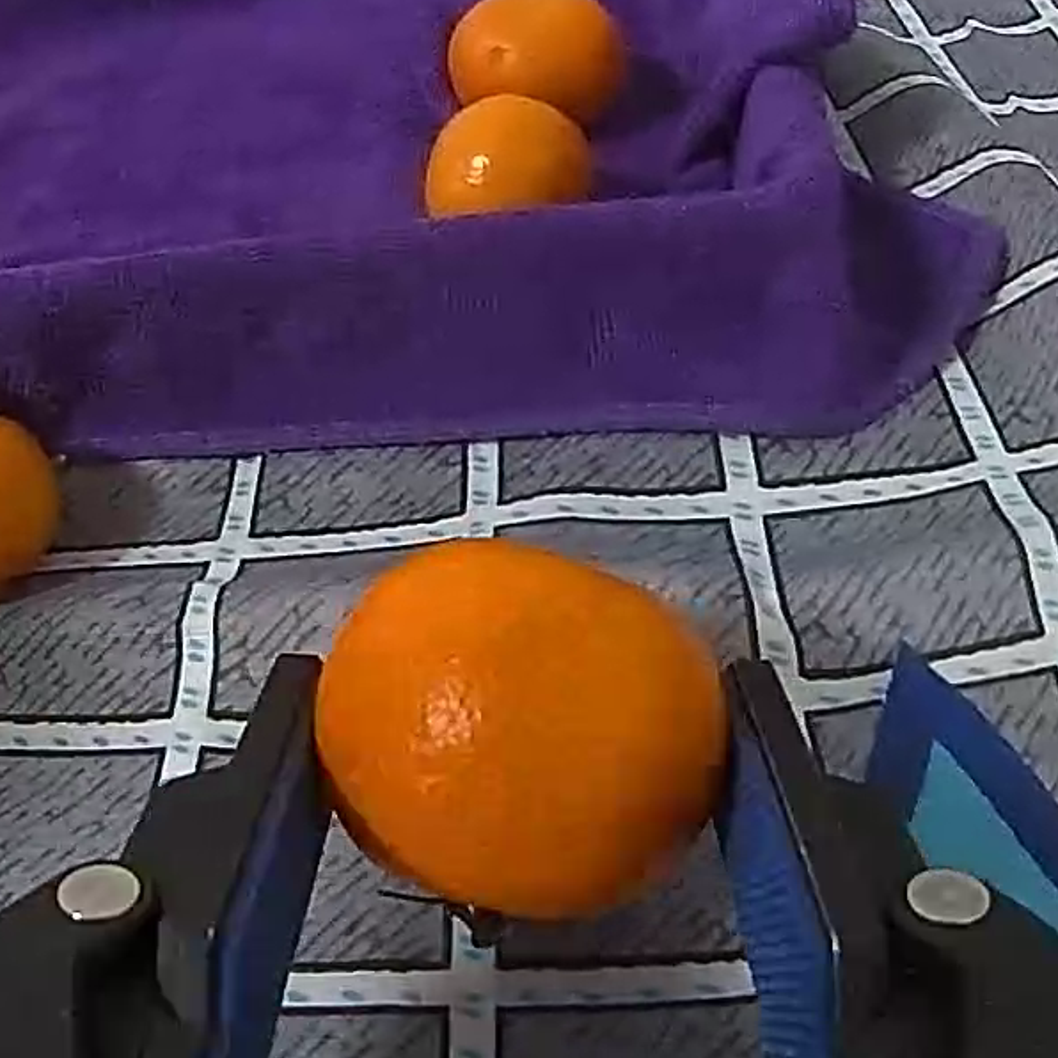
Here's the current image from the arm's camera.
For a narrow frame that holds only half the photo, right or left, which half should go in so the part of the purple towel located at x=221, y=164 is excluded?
right

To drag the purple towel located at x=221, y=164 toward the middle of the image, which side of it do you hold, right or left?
right

